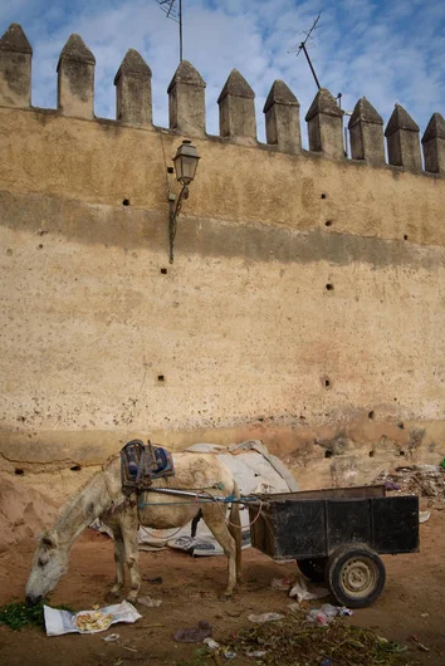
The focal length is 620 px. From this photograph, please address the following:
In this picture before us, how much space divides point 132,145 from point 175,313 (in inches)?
109

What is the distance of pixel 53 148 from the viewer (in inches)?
370

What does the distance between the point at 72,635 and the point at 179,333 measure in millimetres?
5362

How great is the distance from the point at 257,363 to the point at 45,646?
6.09 meters

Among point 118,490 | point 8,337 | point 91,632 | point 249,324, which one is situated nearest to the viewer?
point 91,632

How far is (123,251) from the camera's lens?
31.5ft

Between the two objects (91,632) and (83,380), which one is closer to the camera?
(91,632)

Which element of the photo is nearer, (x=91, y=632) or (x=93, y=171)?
(x=91, y=632)

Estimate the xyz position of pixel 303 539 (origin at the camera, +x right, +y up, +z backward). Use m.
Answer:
(0.74, -1.90, -5.74)

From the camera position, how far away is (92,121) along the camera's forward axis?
9.69 meters

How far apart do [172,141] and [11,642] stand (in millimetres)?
7737

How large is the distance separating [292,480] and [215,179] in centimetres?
506

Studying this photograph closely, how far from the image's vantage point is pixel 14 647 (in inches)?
188

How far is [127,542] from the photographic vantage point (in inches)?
233

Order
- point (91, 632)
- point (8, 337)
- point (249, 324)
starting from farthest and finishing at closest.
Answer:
1. point (249, 324)
2. point (8, 337)
3. point (91, 632)

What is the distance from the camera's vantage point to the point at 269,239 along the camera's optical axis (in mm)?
10719

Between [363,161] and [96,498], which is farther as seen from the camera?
[363,161]

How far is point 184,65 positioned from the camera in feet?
34.5

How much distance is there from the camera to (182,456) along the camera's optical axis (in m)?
6.48

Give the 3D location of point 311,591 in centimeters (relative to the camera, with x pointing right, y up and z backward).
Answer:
(86, -251, -608)

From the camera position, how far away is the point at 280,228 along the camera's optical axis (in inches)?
428

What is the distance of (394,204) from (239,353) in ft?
14.7

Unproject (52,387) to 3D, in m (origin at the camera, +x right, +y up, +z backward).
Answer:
(-2.42, -0.78, -8.92)
